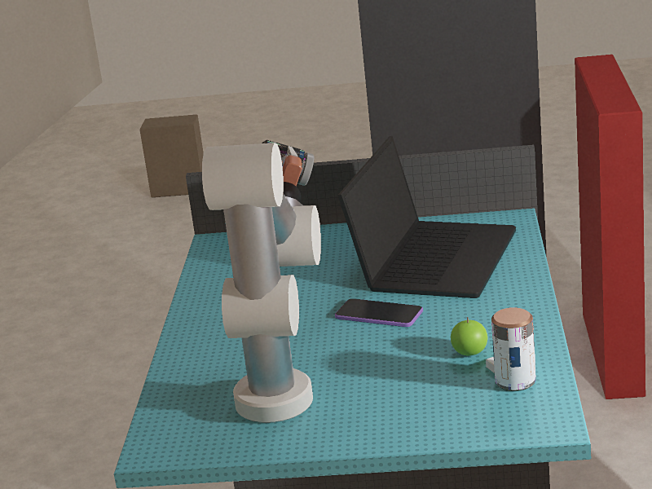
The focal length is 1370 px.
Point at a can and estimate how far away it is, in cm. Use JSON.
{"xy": [513, 349], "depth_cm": 217.5}
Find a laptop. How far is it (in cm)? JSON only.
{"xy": [413, 242], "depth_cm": 275.7}
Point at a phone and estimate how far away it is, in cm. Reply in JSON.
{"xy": [379, 312], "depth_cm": 249.9}
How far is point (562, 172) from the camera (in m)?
5.589
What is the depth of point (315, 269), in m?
2.719
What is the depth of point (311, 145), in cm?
620.4
